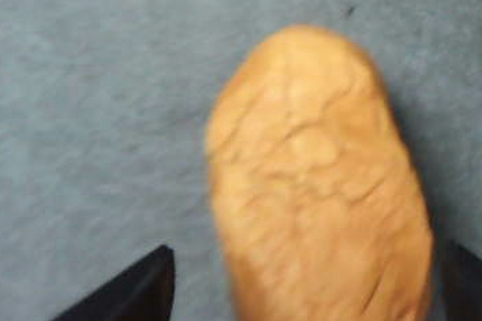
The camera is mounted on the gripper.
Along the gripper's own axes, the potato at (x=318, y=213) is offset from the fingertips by 2 mm right, 3 mm up and 16 mm forward.
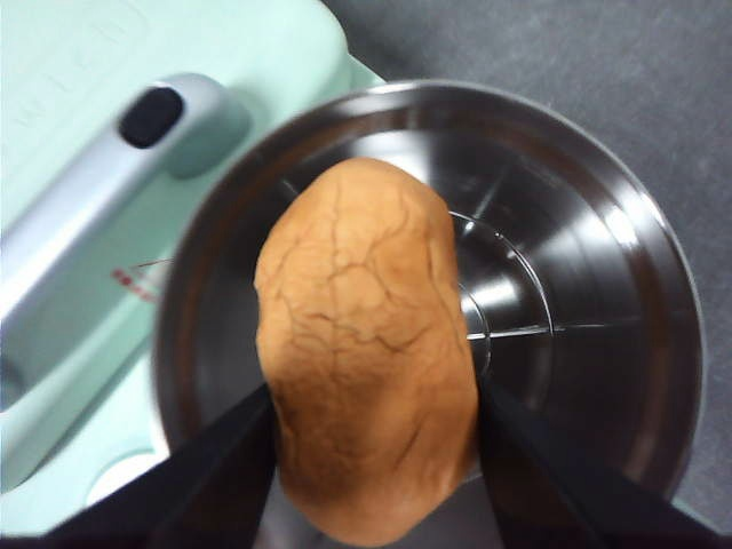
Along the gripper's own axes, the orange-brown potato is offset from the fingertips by 3 mm left, 20 mm up and 9 mm back.
